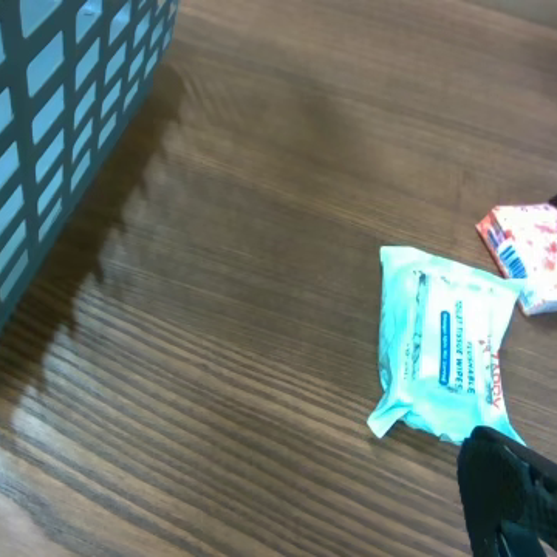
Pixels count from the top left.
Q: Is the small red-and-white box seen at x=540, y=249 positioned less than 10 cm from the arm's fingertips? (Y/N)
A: N
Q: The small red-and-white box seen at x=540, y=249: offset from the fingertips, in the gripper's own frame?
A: 21.6 cm right, 5.1 cm down, 22.5 cm forward
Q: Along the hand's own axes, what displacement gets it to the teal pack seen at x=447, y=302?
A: 13.6 cm right, 6.2 cm down, 17.4 cm forward
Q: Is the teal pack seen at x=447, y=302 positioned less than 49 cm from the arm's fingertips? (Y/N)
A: Y
